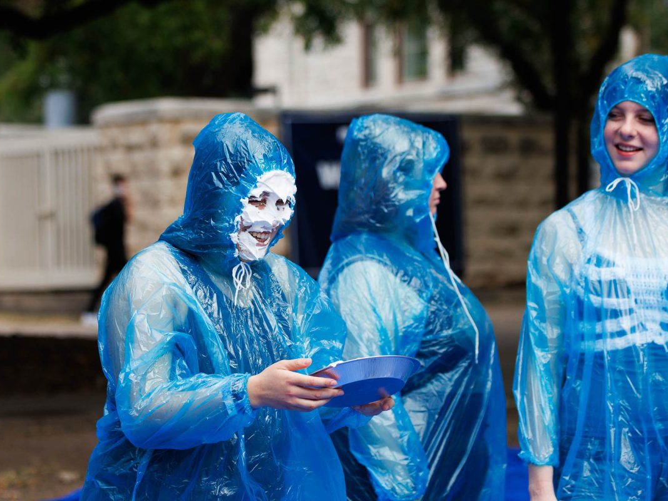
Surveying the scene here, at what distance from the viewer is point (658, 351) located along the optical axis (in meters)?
5.51

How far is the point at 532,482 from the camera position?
18.0 ft

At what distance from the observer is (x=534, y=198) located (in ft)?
87.8

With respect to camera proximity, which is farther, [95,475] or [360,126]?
[360,126]

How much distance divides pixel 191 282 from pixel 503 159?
21223mm

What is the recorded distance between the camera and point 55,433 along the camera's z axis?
13.4 meters

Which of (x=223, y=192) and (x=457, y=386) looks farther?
(x=457, y=386)

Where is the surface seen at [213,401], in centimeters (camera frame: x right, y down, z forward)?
(-26, 33, 451)

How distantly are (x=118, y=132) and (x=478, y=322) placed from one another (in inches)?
695

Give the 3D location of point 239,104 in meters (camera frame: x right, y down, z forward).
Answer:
(-1.08, -1.67, 23.72)

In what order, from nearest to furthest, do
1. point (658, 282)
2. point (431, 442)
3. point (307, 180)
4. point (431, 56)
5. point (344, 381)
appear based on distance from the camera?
point (344, 381)
point (658, 282)
point (431, 442)
point (307, 180)
point (431, 56)

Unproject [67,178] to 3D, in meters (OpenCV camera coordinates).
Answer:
(-3.58, -0.96, 27.87)

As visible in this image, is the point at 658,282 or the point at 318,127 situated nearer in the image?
the point at 658,282

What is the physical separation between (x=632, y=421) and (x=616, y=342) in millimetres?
214

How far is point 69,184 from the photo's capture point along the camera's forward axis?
2787cm

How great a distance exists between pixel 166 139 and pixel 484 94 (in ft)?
68.5

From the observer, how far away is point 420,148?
23.8ft

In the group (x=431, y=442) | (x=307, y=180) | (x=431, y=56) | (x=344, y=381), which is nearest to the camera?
(x=344, y=381)

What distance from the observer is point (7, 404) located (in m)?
15.4

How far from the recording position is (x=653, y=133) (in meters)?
5.76

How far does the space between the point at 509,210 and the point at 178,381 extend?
21.8m

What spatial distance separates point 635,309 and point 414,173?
1808 millimetres

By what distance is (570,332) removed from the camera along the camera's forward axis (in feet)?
18.5
